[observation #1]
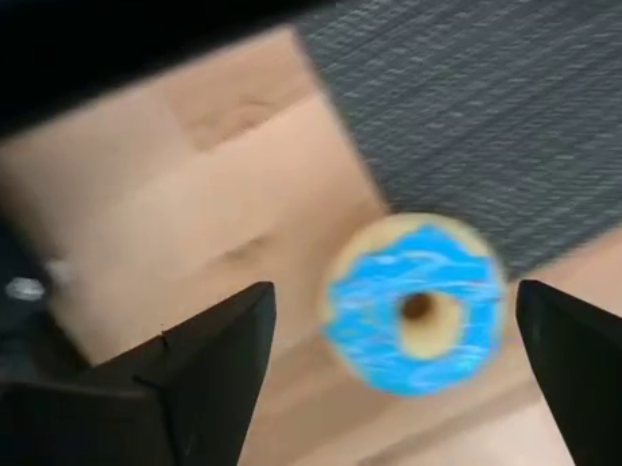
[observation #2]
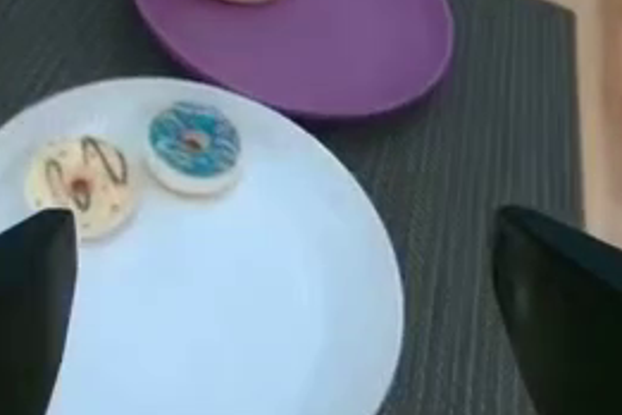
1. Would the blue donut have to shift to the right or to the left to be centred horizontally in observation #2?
right
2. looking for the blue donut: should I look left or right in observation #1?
right
